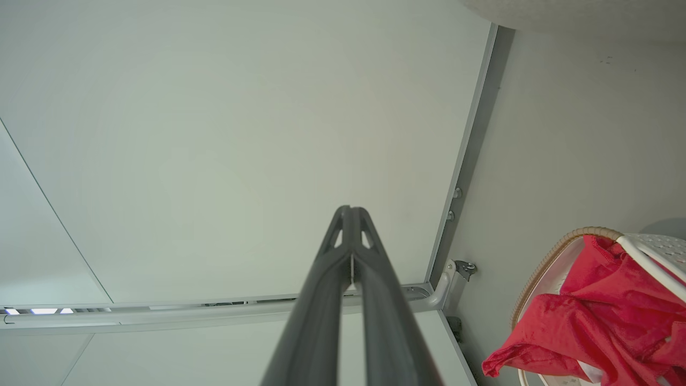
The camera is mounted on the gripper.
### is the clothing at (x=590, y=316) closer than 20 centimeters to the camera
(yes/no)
no

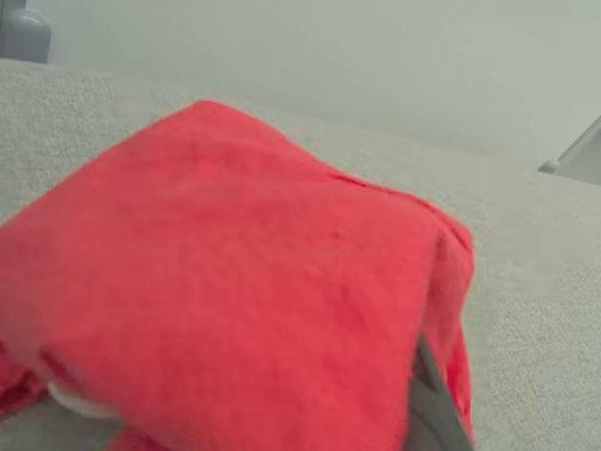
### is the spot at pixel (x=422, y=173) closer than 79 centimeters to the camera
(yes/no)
yes

